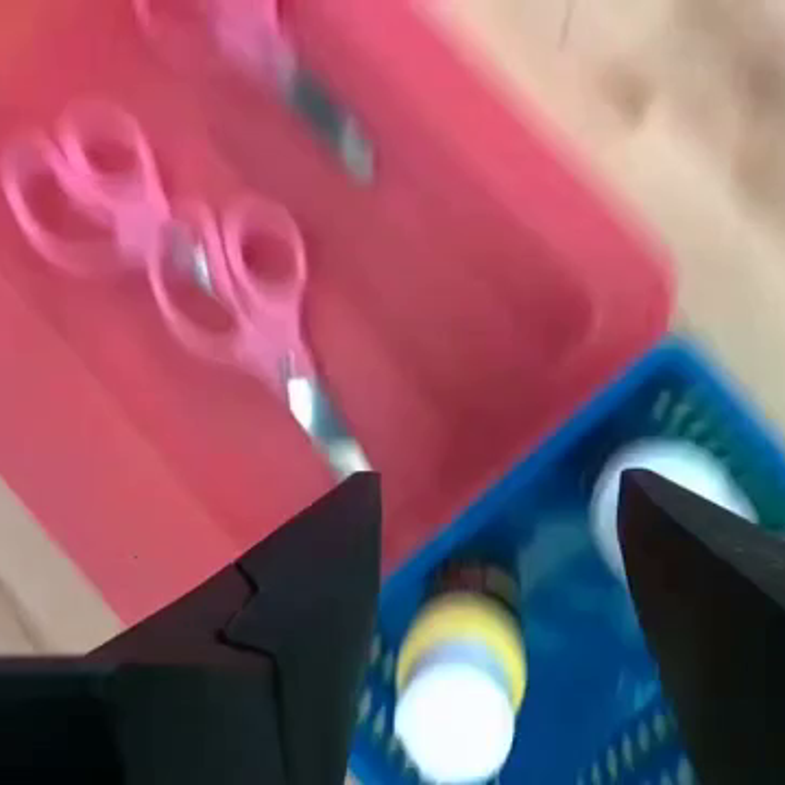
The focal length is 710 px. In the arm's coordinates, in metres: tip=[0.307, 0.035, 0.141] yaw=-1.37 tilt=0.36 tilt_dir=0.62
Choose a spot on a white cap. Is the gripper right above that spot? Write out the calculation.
White cap: at (454, 711)
Going straight down, the gripper lands at: (533, 446)
Offset right in the picture ≈ -0.016 m
Offset up in the picture ≈ -0.053 m
Picture right, in the arm's axes = (cos(yaw), sin(yaw)) = (cos(-1.37), sin(-1.37)) = (0.199, -0.980)
Picture up, in the arm's axes = (-sin(yaw), cos(yaw)) = (0.980, 0.199)
Move = offset right × picture right + offset up × picture up = -0.016 × (0.199, -0.980) + (-0.053) × (0.980, 0.199) = (-0.055, 0.005) m
Goal = tip + move = (0.307, 0.035) + (-0.055, 0.005) = (0.252, 0.040) m
Length of the move = √((-0.055)² + 0.005²) = 0.055 m
Lined up (within 0.02 m)? 0.055 ≥ 0.02, so no
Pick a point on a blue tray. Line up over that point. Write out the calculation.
Blue tray: at (594, 738)
Going straight down, the gripper lands at: (533, 446)
Offset right in the picture ≈ 0.021 m
Offset up in the picture ≈ -0.111 m
Picture right, in the arm's axes = (cos(yaw), sin(yaw)) = (cos(-1.37), sin(-1.37)) = (0.199, -0.980)
Picture up, in the arm's axes = (-sin(yaw), cos(yaw)) = (0.980, 0.199)
Move = offset right × picture right + offset up × picture up = 0.021 × (0.199, -0.980) + (-0.111) × (0.980, 0.199) = (-0.105, -0.043) m
Goal = tip + move = (0.307, 0.035) + (-0.105, -0.043) = (0.202, -0.008) m
Length of the move = √((-0.105)² + (-0.043)²) = 0.113 m
Lined up to begin with (within 0.02 m)? 0.113 ≥ 0.02, so no
